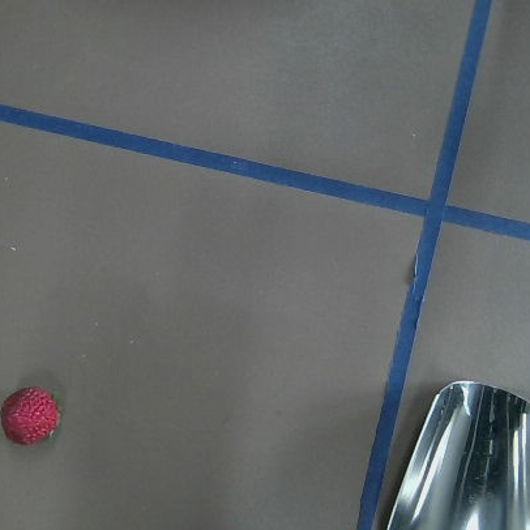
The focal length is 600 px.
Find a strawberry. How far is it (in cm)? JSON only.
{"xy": [29, 411], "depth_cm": 33.4}
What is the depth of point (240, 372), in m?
0.357
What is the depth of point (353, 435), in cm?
35.3
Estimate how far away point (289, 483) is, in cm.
35.3
